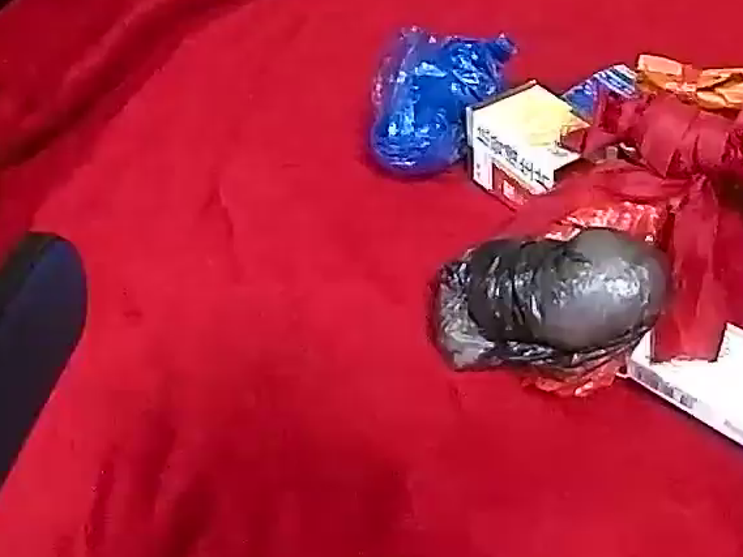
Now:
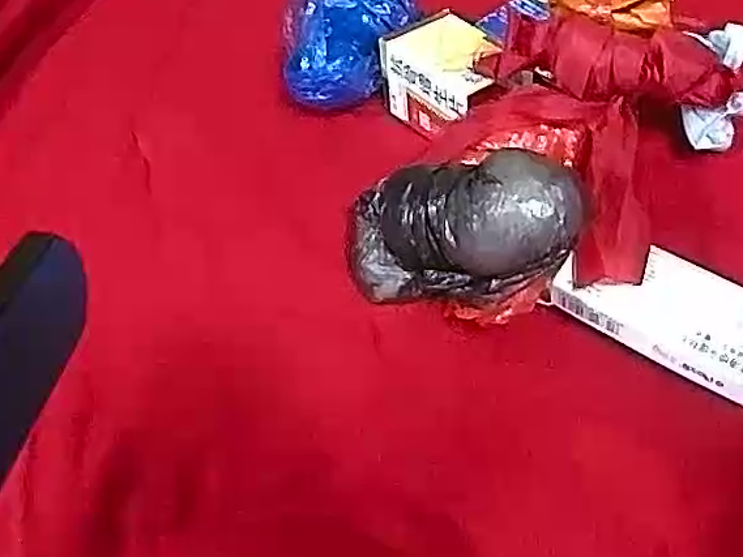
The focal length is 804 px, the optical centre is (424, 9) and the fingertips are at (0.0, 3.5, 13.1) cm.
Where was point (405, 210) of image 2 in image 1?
[491, 283]
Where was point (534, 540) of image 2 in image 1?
out of view
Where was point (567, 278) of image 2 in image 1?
[645, 353]
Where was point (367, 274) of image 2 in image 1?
[449, 341]
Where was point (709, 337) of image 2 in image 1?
out of view
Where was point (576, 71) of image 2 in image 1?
[661, 149]
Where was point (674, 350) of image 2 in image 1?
out of view
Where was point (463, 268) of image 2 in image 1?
[546, 342]
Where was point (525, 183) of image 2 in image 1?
[612, 263]
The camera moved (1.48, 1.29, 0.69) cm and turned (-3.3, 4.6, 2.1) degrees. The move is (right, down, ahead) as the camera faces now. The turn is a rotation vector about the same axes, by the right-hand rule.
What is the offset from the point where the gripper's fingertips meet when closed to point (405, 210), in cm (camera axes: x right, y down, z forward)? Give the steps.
Same point in image 1: (491, 283)
Lens distortion: too large to triangulate
Estimated depth ≈ 33.0 cm
Right of the camera ≈ -0.8 cm
Down from the camera ≈ 8.5 cm
From the fingertips = (right, down, depth) - fingertips = (-0.8, 8.5, 33.0) - (0.0, 3.5, 13.1) = (-0.8, 5.0, 19.9) cm
Between the fingers? no
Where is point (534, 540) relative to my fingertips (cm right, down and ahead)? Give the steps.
Same point in image 1: out of view, so can't triangulate
Estimated depth ≈ 25.2 cm
Right of the camera ≈ 4.1 cm
Down from the camera ≈ 20.0 cm
From the fingertips = (right, down, depth) - fingertips = (4.1, 20.0, 25.2) - (0.0, 3.5, 13.1) = (4.1, 16.5, 12.1) cm
Between the fingers? no
